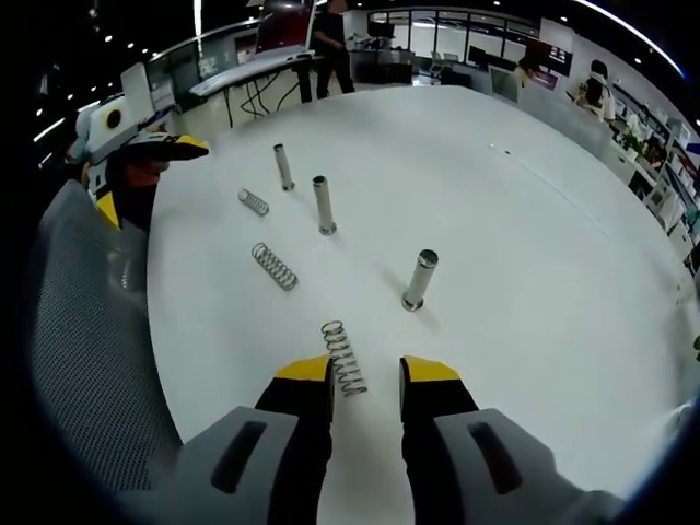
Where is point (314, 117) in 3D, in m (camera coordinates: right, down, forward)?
(-0.098, -0.311, 0.437)

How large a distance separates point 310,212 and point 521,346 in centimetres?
23.2

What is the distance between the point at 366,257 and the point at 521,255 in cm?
15.7

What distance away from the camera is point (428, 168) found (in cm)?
28.5

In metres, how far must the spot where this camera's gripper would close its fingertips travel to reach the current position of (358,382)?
0.020

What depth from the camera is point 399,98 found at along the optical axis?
1.725ft

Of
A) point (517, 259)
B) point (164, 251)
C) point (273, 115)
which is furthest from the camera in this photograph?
point (273, 115)

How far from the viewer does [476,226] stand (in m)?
0.216

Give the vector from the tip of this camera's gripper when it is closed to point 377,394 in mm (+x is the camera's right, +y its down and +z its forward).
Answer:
(8, 24, 3)

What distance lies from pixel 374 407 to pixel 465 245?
15.9 centimetres

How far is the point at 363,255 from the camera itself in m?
0.197

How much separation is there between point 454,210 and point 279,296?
0.194 metres

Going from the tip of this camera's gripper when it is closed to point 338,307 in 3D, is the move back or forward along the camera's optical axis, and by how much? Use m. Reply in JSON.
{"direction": "forward", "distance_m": 0.043}

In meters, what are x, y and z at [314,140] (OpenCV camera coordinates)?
(-0.075, -0.200, 0.351)

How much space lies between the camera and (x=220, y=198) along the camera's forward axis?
26.5cm

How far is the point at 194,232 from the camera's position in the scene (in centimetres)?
22.9

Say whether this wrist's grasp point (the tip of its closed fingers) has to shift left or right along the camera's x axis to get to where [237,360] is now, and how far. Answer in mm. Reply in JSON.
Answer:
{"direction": "left", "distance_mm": 93}

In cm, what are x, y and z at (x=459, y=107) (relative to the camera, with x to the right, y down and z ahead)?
(28.5, -42.6, 50.8)

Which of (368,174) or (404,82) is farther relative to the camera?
(404,82)

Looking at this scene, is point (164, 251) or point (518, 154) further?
point (518, 154)

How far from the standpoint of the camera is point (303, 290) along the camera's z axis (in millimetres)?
178

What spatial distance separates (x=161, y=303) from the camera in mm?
170

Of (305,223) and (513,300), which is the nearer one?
(513,300)

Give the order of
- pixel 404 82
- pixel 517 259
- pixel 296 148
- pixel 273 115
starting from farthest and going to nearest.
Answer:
pixel 404 82, pixel 273 115, pixel 296 148, pixel 517 259

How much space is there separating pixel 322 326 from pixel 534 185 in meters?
0.363

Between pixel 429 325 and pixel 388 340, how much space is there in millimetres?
32

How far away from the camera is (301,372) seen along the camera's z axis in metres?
0.089
